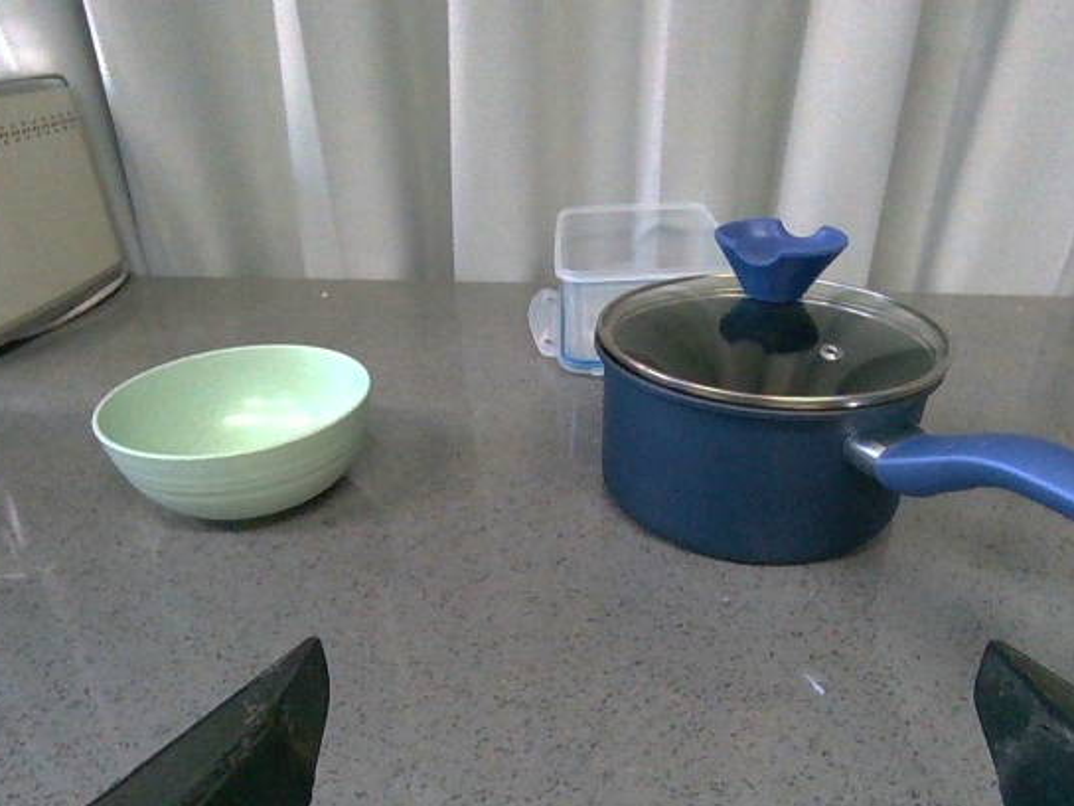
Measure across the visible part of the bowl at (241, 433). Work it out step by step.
Physical size ≈ 12.5 cm
Opposite edges: (93, 432), (362, 432)
Size in the image = 362 - 93 = 269 px
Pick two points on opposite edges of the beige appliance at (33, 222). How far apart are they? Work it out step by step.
Physical size ≈ 21.1 cm
Opposite edges: (33, 76), (33, 332)
Size in the image = 332 - 76 = 256 px
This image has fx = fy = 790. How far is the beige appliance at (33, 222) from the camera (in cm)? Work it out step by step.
Depth = focal length * physical size / size in the image = 790 * 21.1 / 256 = 65.1 cm
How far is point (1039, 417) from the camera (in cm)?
52.0
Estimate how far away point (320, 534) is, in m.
0.397
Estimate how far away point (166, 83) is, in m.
0.684
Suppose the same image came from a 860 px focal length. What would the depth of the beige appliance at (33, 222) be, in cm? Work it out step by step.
Depth = focal length * physical size / size in the image = 860 * 21.1 / 256 = 70.9 cm
